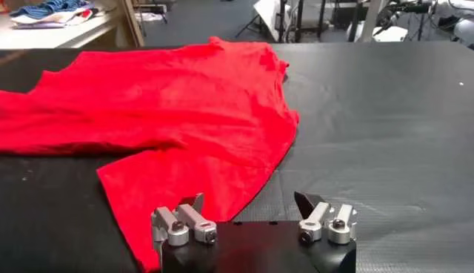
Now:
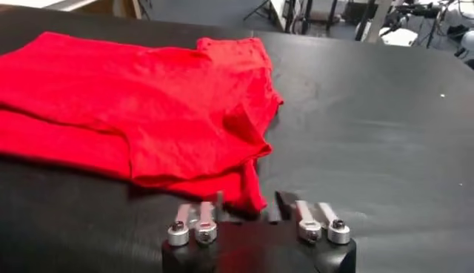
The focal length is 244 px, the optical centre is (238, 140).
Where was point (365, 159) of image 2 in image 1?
[406, 151]
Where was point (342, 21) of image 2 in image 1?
[331, 26]
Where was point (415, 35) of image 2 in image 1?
[406, 31]
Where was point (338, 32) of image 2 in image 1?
[329, 37]
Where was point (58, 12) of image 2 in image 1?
[71, 49]
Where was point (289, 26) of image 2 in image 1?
[282, 37]
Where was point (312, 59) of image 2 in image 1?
[327, 64]
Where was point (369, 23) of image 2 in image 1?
[359, 25]
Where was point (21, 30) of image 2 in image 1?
[42, 69]
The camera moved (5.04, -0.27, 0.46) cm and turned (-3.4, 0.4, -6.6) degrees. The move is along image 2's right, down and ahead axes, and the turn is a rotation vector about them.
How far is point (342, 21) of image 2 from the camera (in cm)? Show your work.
Same point in image 1: (331, 26)
Lens distortion: small
Corrected for the turn = (331, 26) rotated by (3.4, -0.4, 6.6) degrees = (345, 20)
Shift in x = 345 − 342 = 3 px, too small to triangulate
Depth by eye ≈ 334.1 cm
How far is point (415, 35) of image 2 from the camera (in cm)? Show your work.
Same point in image 1: (406, 31)
Lens distortion: small
Corrected for the turn = (406, 31) rotated by (3.4, -0.4, 6.6) degrees = (420, 34)
Shift in x = 420 − 415 = 5 px, too small to triangulate
Depth by eye ≈ 238.9 cm
